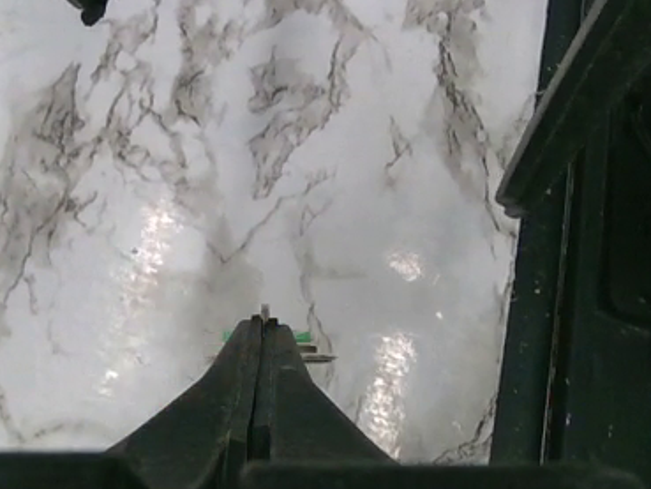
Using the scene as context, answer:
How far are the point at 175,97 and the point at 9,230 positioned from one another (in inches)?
3.53

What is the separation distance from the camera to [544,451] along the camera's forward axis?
28.0cm

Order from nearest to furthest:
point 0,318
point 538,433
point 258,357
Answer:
point 258,357, point 0,318, point 538,433

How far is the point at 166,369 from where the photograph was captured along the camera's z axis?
0.856 feet

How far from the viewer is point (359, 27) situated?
331mm

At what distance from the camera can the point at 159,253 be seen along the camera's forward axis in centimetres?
27.6

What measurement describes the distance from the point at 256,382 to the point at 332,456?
0.031 metres

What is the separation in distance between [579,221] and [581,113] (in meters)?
0.242

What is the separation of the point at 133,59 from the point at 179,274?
0.335 ft

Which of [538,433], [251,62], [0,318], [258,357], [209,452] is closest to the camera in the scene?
[209,452]

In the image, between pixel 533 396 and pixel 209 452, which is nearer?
pixel 209 452

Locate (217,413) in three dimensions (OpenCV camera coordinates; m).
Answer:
(-0.015, 0.023, 0.094)

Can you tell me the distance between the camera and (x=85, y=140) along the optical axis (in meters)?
0.287

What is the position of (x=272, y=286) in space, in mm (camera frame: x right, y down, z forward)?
(-22, 17, 279)

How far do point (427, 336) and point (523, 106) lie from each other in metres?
0.125

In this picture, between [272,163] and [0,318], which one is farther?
[272,163]

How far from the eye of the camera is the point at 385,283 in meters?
0.289

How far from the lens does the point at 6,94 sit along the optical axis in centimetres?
28.7

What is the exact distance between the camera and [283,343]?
0.436 ft

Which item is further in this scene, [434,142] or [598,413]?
[434,142]

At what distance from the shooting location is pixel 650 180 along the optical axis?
32.1 centimetres

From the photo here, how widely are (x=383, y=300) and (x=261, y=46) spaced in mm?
130

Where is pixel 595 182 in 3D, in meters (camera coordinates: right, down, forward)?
(0.124, -0.028, 0.323)
